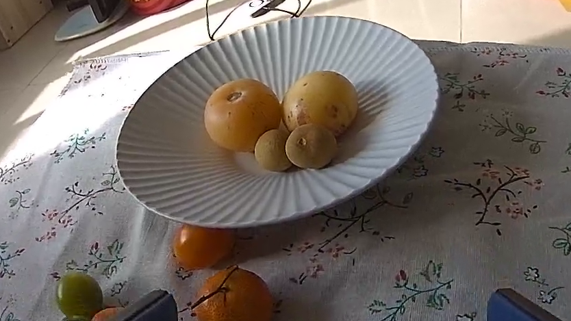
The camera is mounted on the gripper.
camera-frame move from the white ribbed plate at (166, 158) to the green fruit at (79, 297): 3.5 centimeters left, 7.9 centimeters down and 6.2 centimeters back
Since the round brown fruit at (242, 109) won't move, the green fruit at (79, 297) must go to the right in the image to meet it.
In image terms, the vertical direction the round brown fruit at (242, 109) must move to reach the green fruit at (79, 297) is down.
